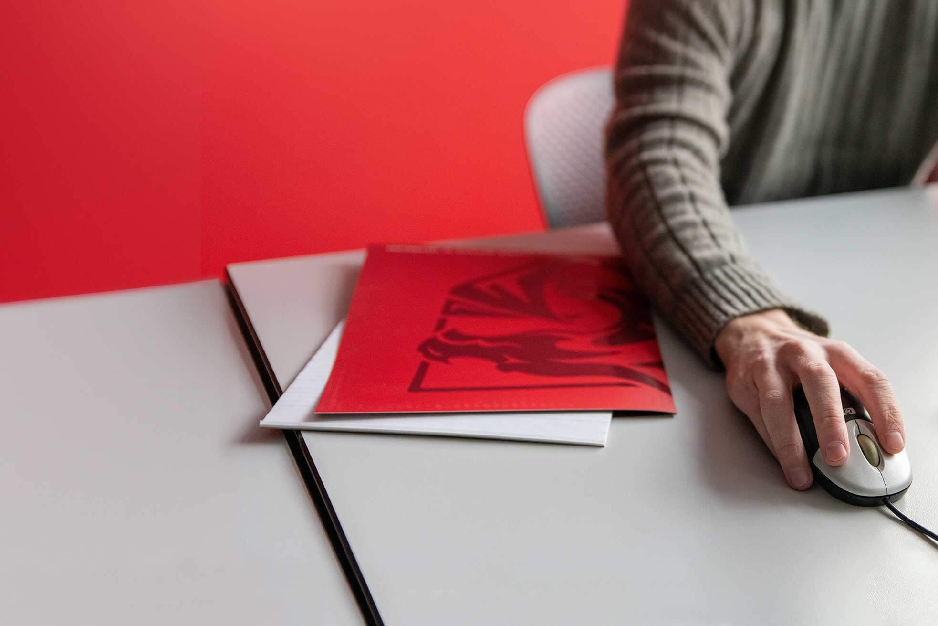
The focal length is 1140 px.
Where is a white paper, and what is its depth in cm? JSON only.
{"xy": [427, 424], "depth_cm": 74.8}
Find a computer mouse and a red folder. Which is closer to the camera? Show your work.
Computer mouse: pixel (861, 456), depth ~ 71.0 cm
Red folder: pixel (496, 336), depth ~ 85.5 cm
Compare the depths: 71.0 < 85.5
Closer: computer mouse
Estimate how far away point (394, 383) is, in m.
0.784
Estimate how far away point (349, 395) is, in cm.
76.6
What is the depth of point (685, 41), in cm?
105.9
